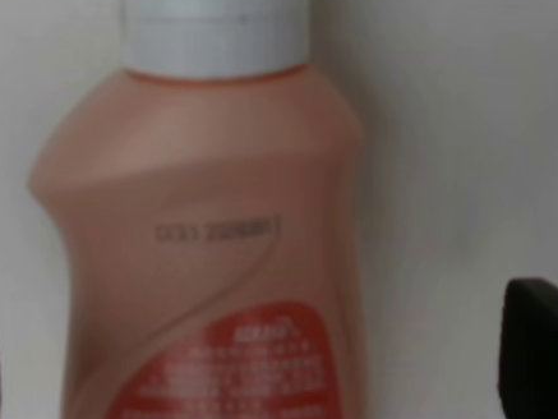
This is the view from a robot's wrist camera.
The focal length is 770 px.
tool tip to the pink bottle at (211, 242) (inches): 0.7
